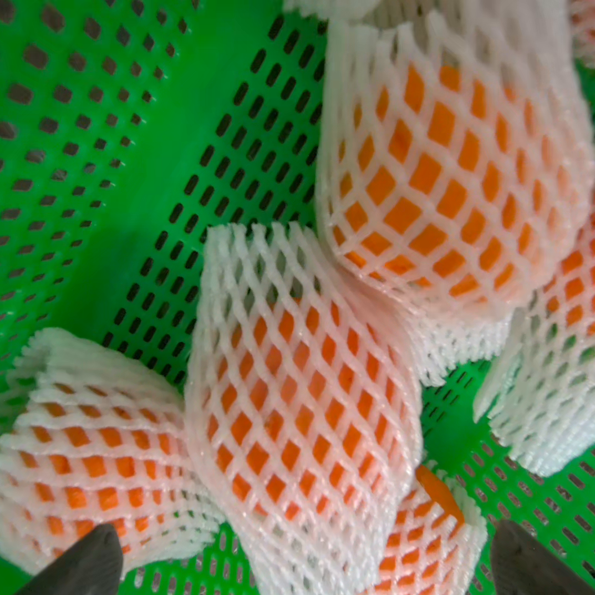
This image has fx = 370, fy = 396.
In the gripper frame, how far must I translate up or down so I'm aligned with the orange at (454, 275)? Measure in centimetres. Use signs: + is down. -5.5
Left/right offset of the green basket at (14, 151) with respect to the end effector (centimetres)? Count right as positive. -6.0
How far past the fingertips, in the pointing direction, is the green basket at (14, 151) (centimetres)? 2.3
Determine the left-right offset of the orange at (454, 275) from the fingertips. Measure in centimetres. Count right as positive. +4.1
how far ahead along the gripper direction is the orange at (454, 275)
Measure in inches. 1.3
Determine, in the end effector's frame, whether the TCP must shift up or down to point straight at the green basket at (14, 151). up
